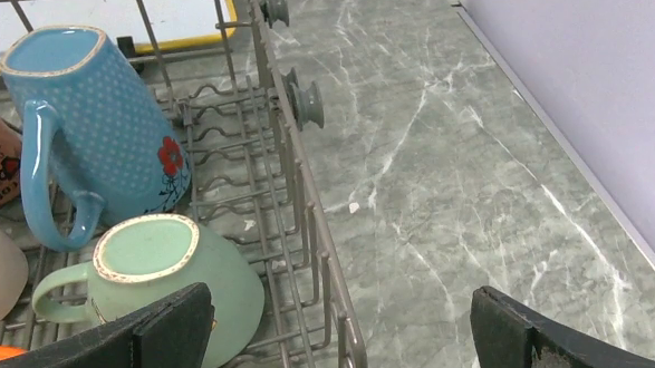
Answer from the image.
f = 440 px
Vertical direction in the photo, the light blue mug to the green cup: down.
Keeping the gripper fixed, to line up with it the green cup would have to be pushed in this view to the right.
In the image, the sideways direction away from the light blue mug for the gripper is right.
